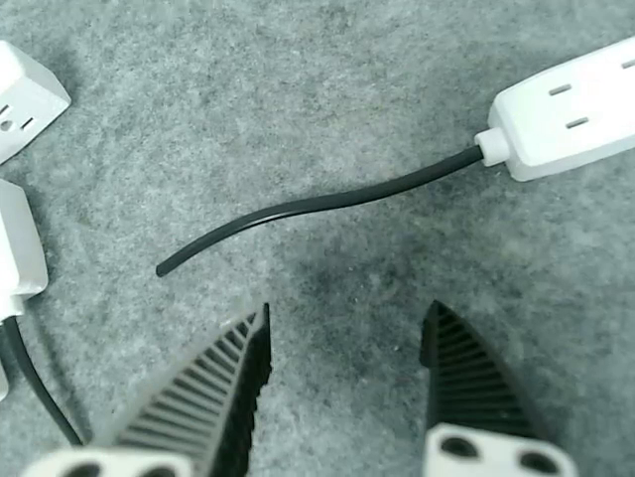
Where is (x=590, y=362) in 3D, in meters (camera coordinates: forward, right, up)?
(0.129, 0.080, -0.035)

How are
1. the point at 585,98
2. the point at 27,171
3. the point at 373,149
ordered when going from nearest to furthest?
the point at 585,98, the point at 373,149, the point at 27,171

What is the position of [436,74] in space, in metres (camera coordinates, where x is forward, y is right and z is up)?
(0.148, 0.040, 0.055)

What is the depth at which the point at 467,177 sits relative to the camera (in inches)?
5.62

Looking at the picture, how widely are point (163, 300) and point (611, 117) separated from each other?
0.151 m

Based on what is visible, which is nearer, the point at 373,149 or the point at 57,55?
the point at 373,149

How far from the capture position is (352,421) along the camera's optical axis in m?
0.141

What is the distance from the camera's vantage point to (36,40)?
0.185 metres

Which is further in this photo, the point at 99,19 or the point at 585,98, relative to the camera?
the point at 99,19

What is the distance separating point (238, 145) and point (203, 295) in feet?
0.179

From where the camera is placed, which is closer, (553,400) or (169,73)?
(553,400)

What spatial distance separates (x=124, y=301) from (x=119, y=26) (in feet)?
0.355

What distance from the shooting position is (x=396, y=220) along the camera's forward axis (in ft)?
0.478

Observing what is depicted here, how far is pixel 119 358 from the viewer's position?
159 mm

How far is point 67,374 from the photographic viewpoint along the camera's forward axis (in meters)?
0.162

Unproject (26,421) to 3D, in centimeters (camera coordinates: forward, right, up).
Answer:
(16.1, -10.4, -6.5)

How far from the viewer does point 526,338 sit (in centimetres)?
13.4

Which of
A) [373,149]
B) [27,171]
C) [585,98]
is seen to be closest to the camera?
[585,98]

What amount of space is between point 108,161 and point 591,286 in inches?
6.67

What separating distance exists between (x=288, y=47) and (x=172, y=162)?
0.059m

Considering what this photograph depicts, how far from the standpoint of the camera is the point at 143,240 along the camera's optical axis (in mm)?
163

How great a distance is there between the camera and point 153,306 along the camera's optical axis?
0.522 feet
